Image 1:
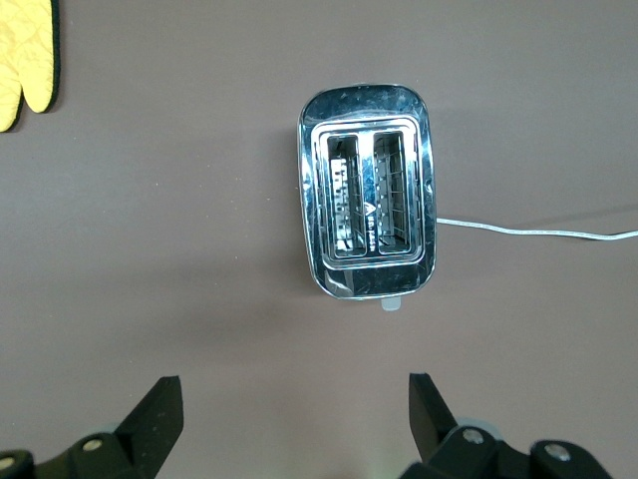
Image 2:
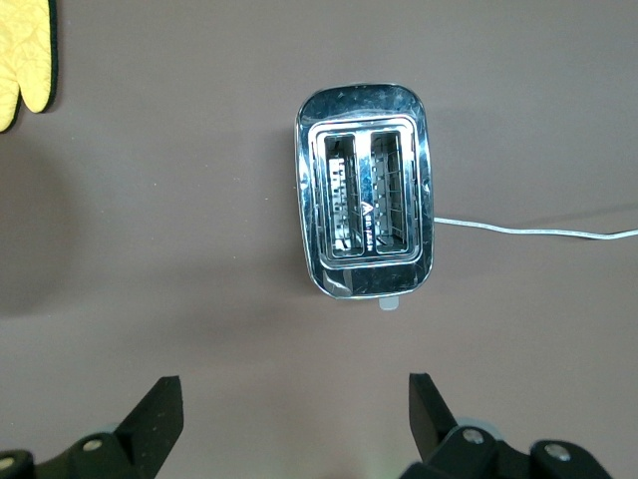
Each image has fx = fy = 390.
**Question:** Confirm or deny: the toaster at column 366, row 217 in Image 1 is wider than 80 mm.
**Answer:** yes

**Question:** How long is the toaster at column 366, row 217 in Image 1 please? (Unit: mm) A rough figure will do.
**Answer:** I'd say 246 mm.

